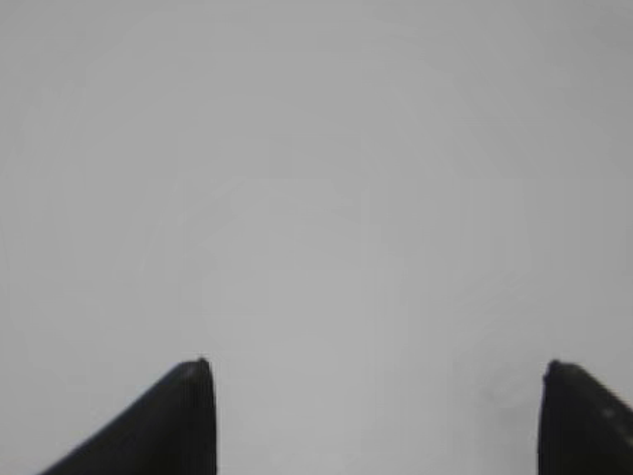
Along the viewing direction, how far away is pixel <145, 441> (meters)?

Roughly 0.092 m.

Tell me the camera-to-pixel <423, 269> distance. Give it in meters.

Roughly 0.358 m.

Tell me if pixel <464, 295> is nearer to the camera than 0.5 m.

Yes.

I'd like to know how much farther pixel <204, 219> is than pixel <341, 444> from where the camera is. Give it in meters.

Roughly 0.057 m.

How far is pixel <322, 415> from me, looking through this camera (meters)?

Roughly 0.328 m.

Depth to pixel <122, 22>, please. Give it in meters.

Roughly 0.444 m.

